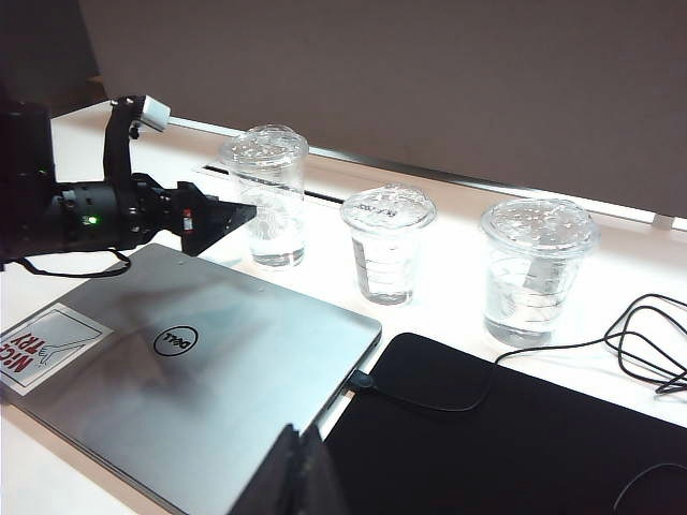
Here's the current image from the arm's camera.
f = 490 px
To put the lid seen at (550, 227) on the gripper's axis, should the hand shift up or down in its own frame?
down
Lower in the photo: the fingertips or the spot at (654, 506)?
the spot at (654, 506)
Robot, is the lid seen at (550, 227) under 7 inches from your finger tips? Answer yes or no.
no
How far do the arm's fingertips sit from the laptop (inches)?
around 14.6 inches
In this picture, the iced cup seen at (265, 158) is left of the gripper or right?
left
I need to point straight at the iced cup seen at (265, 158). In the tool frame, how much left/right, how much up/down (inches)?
left by 3.4 inches, down by 3.7 inches
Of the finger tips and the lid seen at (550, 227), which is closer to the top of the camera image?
the lid seen at (550, 227)
